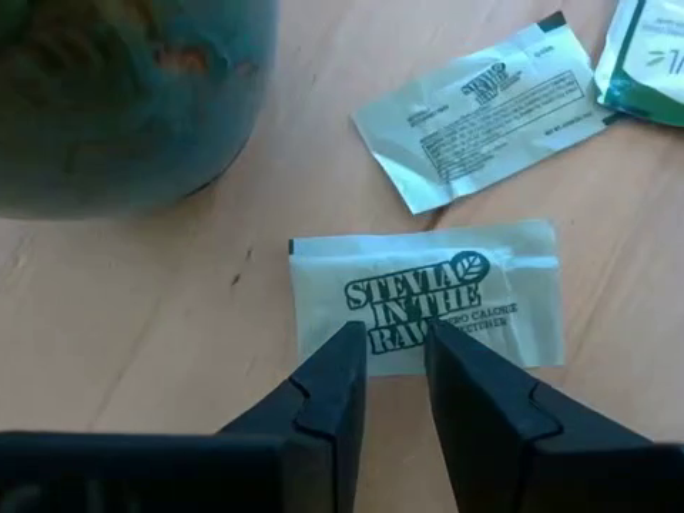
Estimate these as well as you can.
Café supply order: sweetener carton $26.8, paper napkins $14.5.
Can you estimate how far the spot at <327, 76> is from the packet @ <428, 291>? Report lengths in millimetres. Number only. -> 65
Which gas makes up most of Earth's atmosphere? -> Nitrogen
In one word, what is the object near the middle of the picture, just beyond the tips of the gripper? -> Packet
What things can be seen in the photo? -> Two Stevia In The Raw packets, part of a green and white packet, a rounded bluish-green container, a wooden surface and dark gripper fingers.
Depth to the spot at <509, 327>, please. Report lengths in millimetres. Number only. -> 107
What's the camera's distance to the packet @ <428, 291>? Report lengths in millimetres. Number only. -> 109
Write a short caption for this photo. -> A dark gripper reaches toward a Stevia In The Raw packet on a wooden surface.
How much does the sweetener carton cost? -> $26.8
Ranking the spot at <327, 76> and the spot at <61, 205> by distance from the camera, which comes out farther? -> spot at <327, 76>
